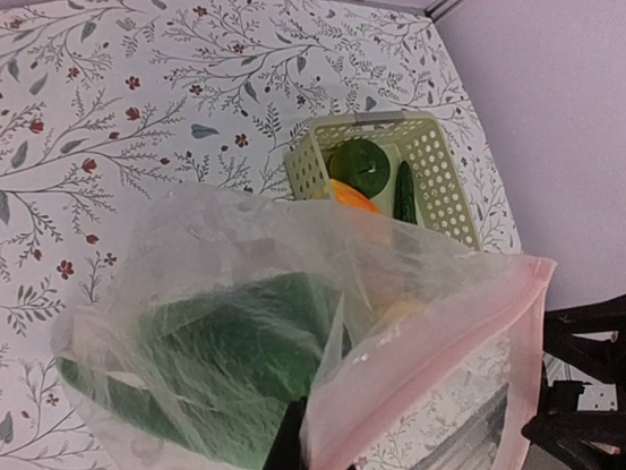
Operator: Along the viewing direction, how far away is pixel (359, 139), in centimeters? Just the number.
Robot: 45.4
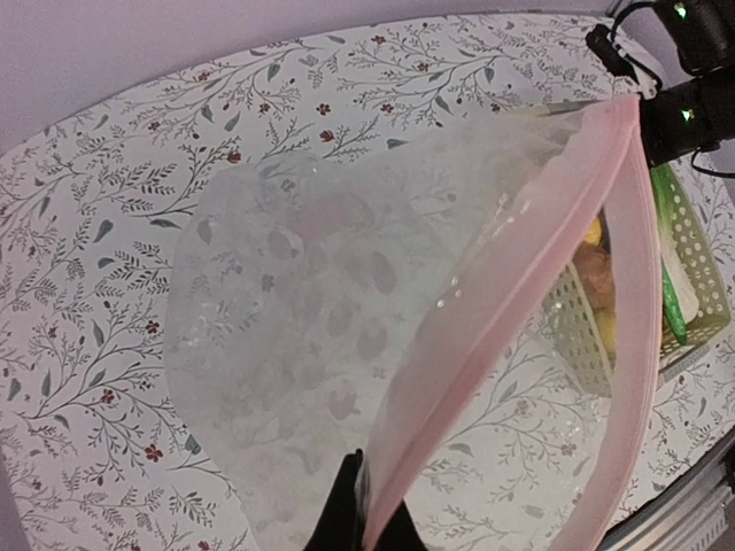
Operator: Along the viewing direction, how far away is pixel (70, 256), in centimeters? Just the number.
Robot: 36.6
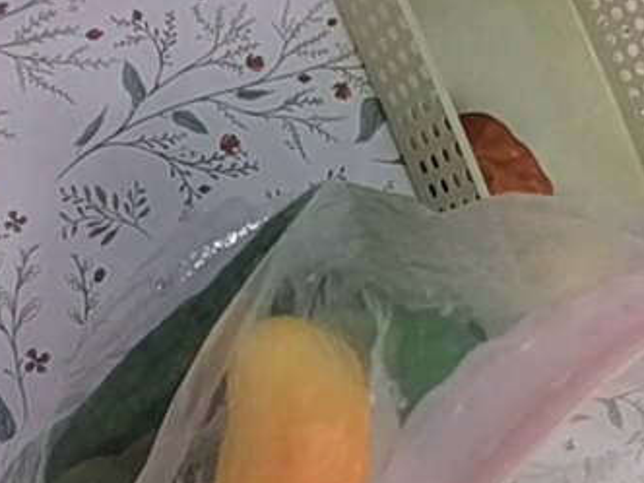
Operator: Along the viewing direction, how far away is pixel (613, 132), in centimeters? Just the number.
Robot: 45.8
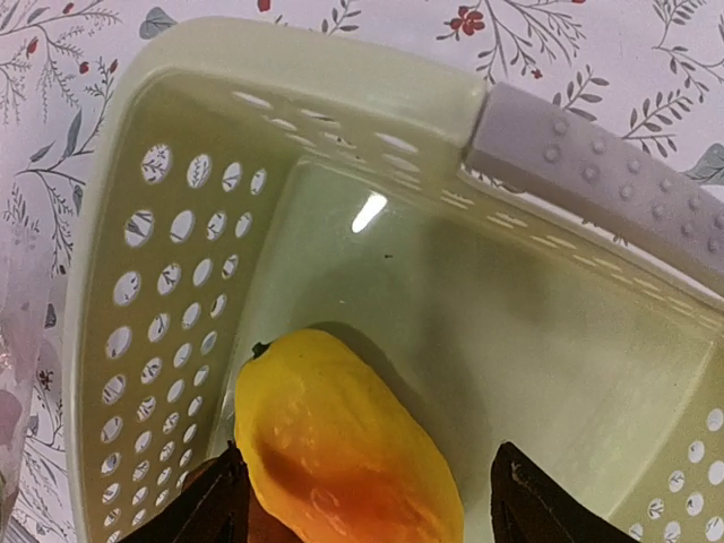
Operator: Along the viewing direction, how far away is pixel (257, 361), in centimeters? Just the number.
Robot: 10.7
